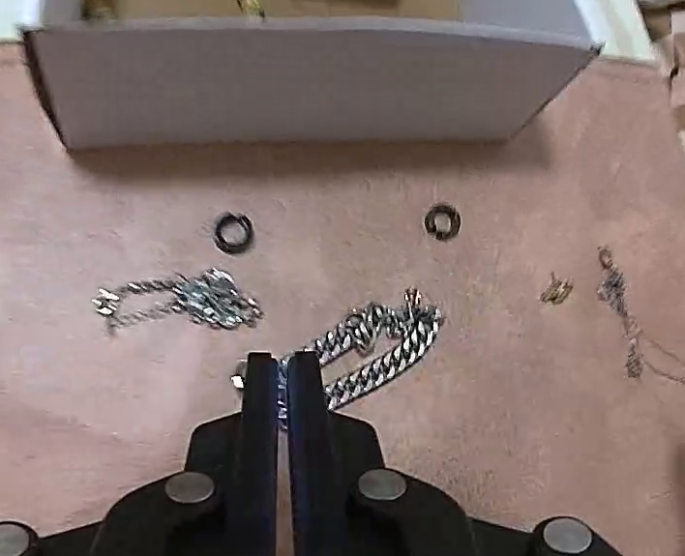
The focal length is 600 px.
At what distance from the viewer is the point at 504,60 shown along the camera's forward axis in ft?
0.59

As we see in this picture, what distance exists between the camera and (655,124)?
27.7 cm

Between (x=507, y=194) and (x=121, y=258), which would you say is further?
(x=507, y=194)

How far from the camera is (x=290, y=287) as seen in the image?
0.20 m

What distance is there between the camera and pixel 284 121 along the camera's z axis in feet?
0.66

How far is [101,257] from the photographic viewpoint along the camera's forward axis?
187 mm

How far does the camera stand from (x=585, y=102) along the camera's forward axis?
0.871 feet

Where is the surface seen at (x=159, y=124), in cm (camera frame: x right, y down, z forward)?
(-6.1, -5.1, 18.6)

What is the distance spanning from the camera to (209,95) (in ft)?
0.57

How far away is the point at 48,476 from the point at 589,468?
19.7 cm

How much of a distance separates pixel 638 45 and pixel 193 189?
0.26 m

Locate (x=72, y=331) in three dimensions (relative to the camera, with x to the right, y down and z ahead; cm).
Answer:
(-8.7, 1.9, 17.8)

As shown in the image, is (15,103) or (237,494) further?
(15,103)

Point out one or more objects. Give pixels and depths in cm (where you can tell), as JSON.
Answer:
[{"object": "thick silver chain", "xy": [366, 339]}, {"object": "white cardboard box", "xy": [300, 83], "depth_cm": 17.7}, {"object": "thinner silver chain", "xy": [185, 301]}]

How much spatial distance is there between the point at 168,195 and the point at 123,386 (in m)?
0.07

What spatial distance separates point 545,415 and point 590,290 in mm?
58

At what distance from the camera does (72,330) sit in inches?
7.02

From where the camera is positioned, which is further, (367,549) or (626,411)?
(626,411)
